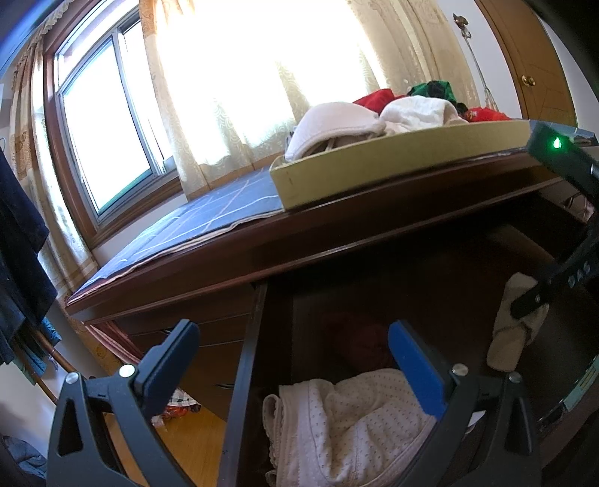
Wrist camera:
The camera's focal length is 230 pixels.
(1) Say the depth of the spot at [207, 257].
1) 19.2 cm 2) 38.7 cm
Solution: 1
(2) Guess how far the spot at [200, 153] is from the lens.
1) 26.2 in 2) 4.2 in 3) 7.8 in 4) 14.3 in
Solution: 1
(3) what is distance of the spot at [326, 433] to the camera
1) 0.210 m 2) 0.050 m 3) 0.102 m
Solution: 3
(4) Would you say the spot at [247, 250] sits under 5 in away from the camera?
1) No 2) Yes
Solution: 1
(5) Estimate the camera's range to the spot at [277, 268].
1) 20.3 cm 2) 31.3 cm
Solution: 1
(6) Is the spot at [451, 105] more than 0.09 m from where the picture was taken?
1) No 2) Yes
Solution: 2
